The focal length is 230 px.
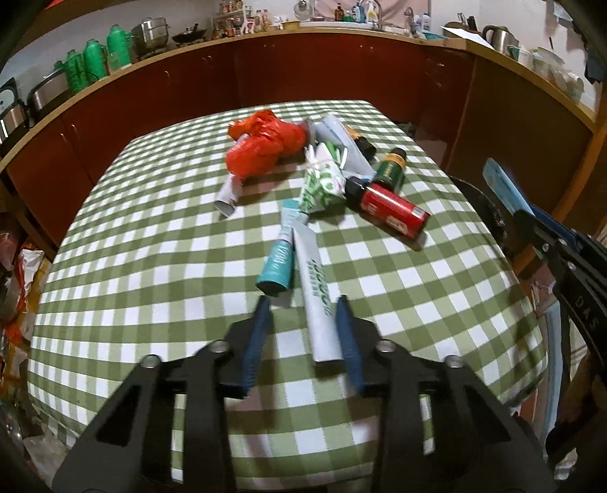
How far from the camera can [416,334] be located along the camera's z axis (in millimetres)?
118

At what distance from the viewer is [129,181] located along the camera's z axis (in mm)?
249

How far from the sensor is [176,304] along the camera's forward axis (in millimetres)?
136

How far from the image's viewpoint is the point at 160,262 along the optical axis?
156mm

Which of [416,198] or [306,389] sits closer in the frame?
[306,389]

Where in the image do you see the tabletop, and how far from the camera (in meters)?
(151,265), 0.154 meters

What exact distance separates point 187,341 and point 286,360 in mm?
62

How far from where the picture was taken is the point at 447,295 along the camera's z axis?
0.13 meters

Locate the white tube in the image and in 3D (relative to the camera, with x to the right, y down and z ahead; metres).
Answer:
(318, 299), at (0.007, 0.028, 0.117)

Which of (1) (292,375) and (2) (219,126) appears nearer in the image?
(1) (292,375)

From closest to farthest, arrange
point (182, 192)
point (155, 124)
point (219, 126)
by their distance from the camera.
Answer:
point (182, 192) < point (219, 126) < point (155, 124)

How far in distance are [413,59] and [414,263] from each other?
1716 millimetres

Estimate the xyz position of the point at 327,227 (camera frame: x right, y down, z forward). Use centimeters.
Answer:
(1.8, -1.3, 17.4)

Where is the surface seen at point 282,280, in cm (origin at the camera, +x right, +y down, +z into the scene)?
(-1.2, 1.9, 12.3)

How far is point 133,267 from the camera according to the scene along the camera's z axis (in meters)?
0.15

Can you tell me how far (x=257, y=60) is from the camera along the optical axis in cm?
139.6

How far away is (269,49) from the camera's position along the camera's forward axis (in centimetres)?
130.3

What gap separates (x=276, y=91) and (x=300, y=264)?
194.1 cm

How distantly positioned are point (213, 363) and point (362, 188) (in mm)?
154
